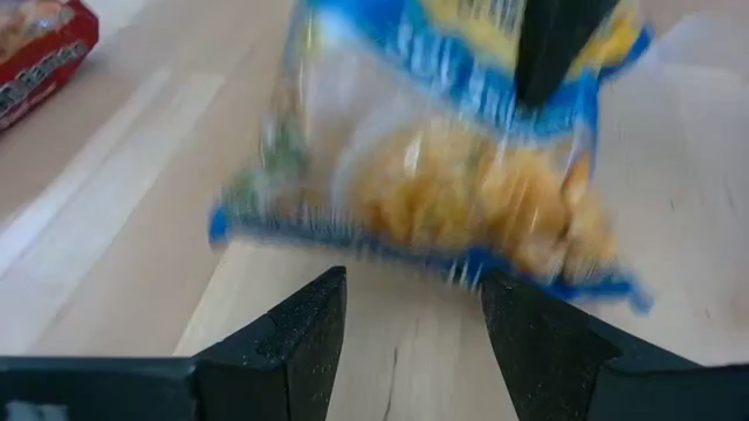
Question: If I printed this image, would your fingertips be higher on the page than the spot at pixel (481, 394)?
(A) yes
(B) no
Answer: (A) yes

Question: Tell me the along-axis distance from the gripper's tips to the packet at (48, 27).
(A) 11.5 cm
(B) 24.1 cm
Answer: (A) 11.5 cm

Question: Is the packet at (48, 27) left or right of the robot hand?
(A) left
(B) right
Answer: (A) left

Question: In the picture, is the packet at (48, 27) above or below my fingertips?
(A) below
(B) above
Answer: (B) above

